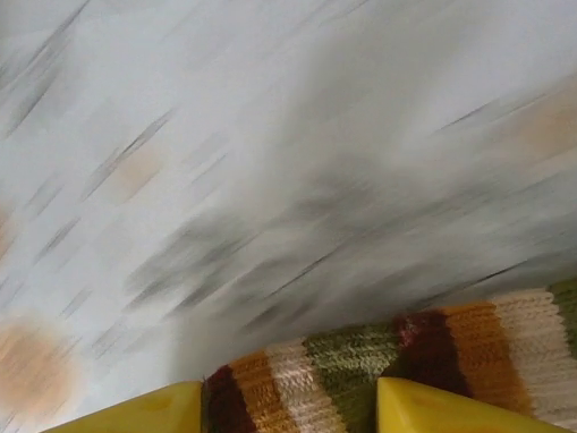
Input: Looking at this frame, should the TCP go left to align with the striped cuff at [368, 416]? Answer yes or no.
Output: No
